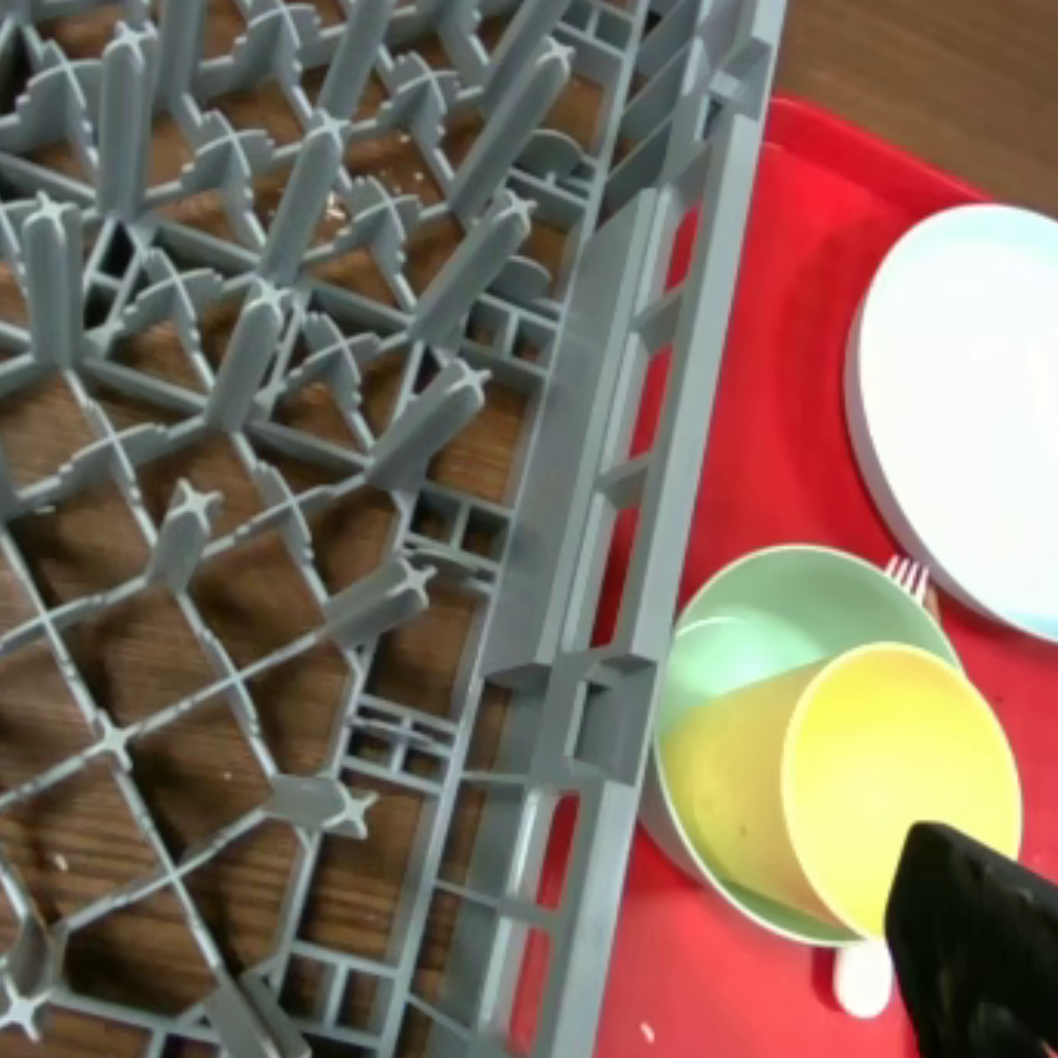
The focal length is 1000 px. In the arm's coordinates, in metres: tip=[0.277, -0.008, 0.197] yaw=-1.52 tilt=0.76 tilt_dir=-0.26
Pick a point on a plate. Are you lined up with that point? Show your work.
Plate: pixel (1028, 408)
Where the gripper would land, going straight down: (196, 816)
Gap right in the picture ≈ 0.332 m
Gap up in the picture ≈ 0.162 m
Picture right, in the arm's axes = (cos(yaw), sin(yaw)) = (cos(-1.52), sin(-1.52)) = (0.051, -0.999)
Picture up, in the arm's axes = (-sin(yaw), cos(yaw)) = (0.999, 0.051)
Move = gap right × picture right + gap up × picture up = 0.332 × (0.051, -0.999) + 0.162 × (0.999, 0.051) = (0.179, -0.323) m
Target = tip + move = (0.277, -0.008) + (0.179, -0.323) = (0.456, -0.331) m
Length of the move = √(0.179² + (-0.323)²) = 0.369 m
Lined up (within 0.02 m)? 0.369 ≥ 0.02, so no
